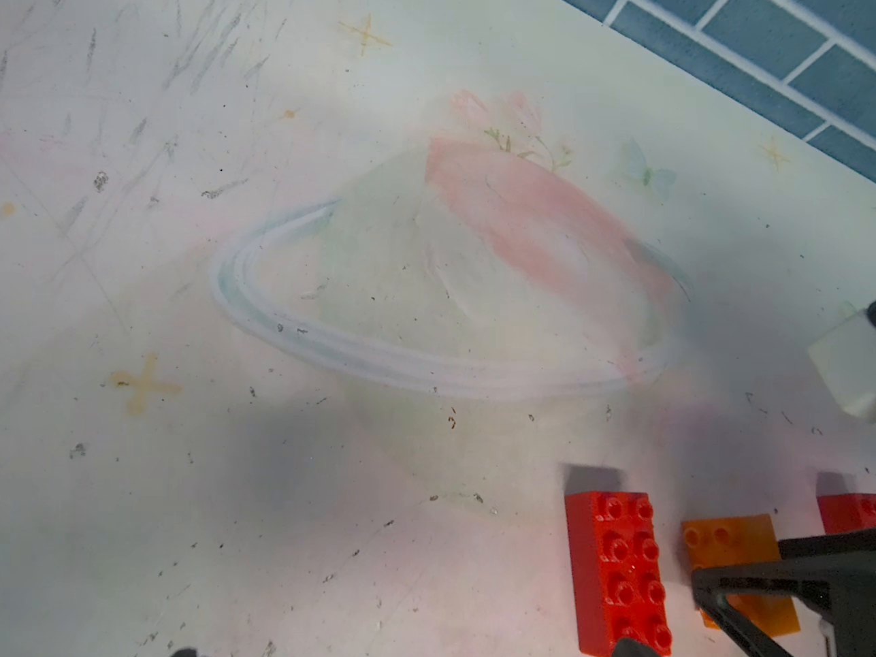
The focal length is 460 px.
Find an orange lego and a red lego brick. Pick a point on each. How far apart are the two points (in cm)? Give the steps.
Orange lego: at (725, 541), depth ≈ 21.6 cm
Red lego brick: at (612, 532), depth ≈ 19.7 cm
Gap in the image plane ≈ 6.3 cm
Depth gap = 21.6 − 19.7 = 1.9 cm
Distance = √(gap in the image plane² + depth gap²) = √(6.3² + 1.9²) = 6.6 cm
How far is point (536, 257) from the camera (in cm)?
25.0
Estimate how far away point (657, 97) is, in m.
0.324
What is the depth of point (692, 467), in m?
0.245
